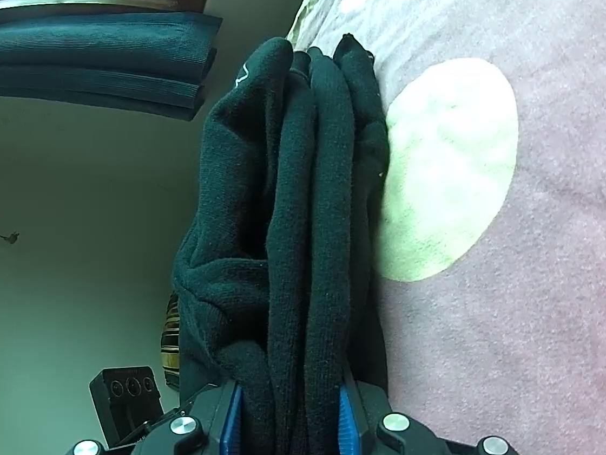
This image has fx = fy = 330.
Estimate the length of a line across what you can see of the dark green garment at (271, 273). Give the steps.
Physical span: about 7.2 cm
Endpoints: (173, 273), (370, 275)
Span in the image = sqrt((370 - 173)^2 + (275 - 273)^2) = 197 px
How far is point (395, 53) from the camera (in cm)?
13.9
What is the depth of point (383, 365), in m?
0.111
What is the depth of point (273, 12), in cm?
50.1
